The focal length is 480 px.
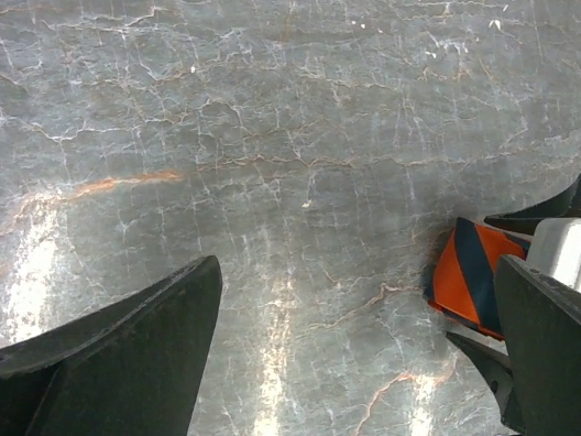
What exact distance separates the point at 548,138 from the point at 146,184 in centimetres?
31.8

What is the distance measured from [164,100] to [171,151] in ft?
0.10

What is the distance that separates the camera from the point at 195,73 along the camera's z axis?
292 millimetres

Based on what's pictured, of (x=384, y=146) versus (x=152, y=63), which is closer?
(x=152, y=63)

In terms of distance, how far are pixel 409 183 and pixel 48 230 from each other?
0.22 metres

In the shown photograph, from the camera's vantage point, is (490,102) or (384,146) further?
(490,102)

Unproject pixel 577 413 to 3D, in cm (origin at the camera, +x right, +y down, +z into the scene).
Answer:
(5.6, 3.9, 8.7)

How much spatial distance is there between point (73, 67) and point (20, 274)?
0.11 metres

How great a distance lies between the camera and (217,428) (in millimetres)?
295

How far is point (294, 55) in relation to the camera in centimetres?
31.0

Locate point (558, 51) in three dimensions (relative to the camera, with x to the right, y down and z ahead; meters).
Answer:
(0.234, -0.146, 0.382)

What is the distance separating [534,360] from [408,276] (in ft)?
0.74

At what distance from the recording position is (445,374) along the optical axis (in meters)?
0.34

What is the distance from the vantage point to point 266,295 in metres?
0.30

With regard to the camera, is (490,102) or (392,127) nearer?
(392,127)

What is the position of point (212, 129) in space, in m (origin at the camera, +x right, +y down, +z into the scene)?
(-0.045, -0.053, 0.295)

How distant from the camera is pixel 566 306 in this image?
93 mm

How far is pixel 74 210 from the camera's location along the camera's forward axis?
0.897 feet

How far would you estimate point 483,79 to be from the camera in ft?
1.17

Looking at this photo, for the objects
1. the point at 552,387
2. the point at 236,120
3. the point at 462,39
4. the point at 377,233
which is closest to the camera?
the point at 552,387

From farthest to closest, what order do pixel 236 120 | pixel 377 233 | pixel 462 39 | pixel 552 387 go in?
pixel 462 39 > pixel 377 233 > pixel 236 120 > pixel 552 387

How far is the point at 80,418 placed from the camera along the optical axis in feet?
0.27
